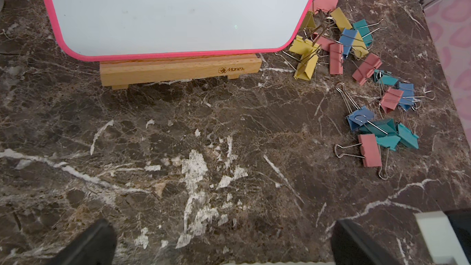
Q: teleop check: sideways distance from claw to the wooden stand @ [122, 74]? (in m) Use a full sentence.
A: Relative to the jaws, the side-to-side position of the wooden stand @ [122, 74] is 0.103 m to the left.
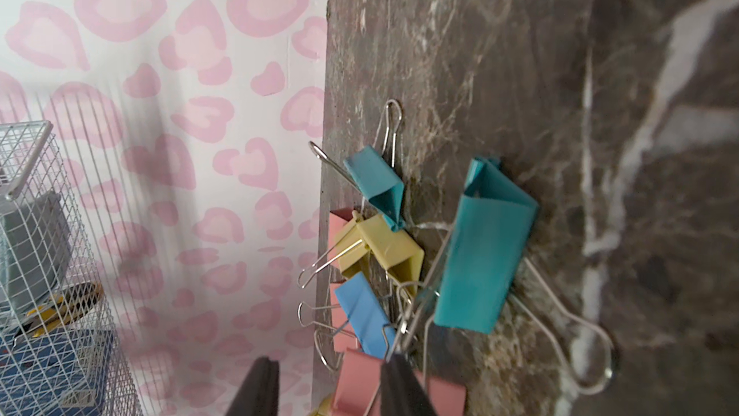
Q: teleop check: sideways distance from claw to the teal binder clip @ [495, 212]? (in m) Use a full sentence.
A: Relative to the jaws, the side-to-side position of the teal binder clip @ [495, 212] is 0.048 m to the right.
